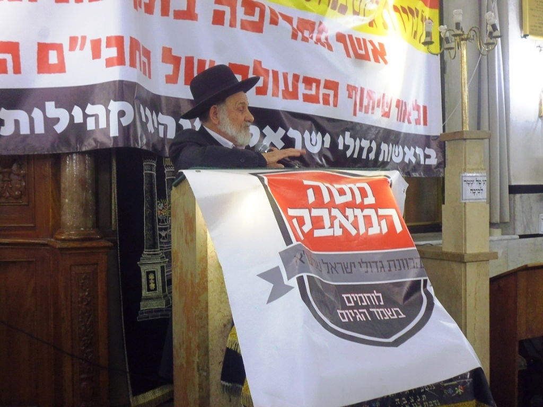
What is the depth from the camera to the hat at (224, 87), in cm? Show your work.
Opposite edges: (180, 118), (258, 76)
True size across the view ≈ 34.3 cm
Size in pixels = √((258 - 180)² + (118 - 76)²) = 89 px
Focal length ≈ 720 px
Distance = focal length × true size / size in pixels = 720 × 34.3 / 89 = 277.5 cm
